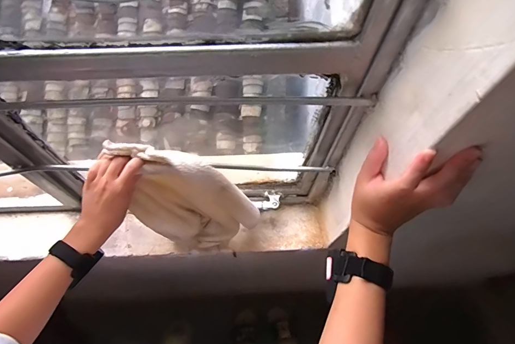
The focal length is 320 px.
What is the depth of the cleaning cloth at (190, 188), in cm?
51.8
